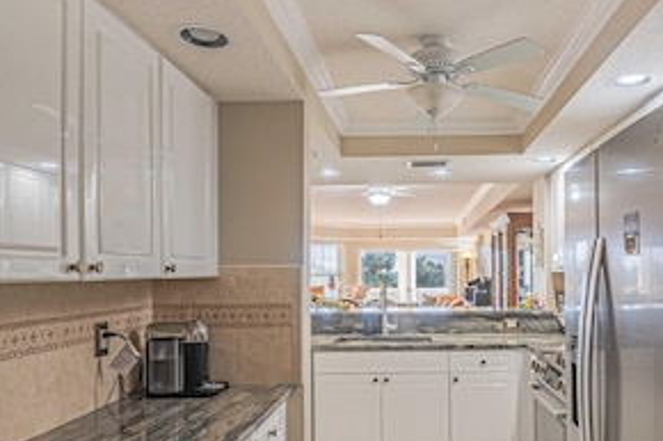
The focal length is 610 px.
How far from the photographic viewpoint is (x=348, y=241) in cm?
1448

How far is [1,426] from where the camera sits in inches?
72.8

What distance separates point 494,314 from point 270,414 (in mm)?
2790

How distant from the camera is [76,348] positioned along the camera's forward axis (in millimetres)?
2269

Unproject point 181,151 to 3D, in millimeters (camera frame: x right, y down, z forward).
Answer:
(-559, -255, 2505)

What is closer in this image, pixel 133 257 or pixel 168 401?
pixel 133 257

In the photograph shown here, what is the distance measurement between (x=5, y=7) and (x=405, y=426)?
333 cm

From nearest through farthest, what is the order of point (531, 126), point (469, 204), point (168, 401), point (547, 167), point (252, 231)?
point (168, 401), point (252, 231), point (531, 126), point (547, 167), point (469, 204)

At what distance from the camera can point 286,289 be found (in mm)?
2841

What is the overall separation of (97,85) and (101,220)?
0.39 meters

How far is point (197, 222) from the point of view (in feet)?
8.75

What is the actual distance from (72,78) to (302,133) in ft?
4.21

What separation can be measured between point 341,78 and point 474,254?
10.5m

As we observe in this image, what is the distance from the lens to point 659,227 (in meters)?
1.24

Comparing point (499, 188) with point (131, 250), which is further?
point (499, 188)

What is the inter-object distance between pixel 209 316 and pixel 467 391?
196 cm

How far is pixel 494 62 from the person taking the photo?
2513 mm

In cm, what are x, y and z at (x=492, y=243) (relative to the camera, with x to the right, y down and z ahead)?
(286, 42, 1026)

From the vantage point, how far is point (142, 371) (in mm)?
2646

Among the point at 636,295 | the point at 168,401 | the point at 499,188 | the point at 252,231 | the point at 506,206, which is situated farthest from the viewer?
the point at 506,206

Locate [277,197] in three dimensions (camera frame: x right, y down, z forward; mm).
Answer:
(-224, -94, 2894)

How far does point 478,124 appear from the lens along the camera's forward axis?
4147 mm

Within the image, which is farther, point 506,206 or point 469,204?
point 469,204
